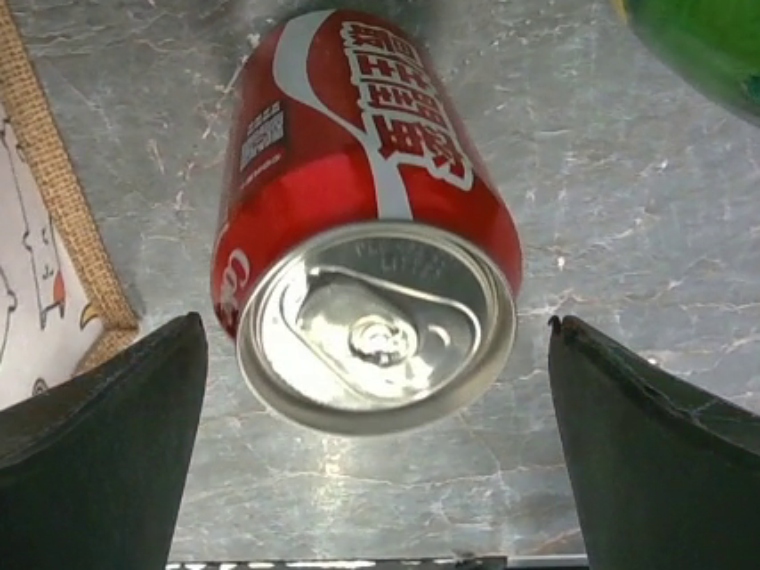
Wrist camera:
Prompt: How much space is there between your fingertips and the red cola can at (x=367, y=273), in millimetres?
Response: 29 mm

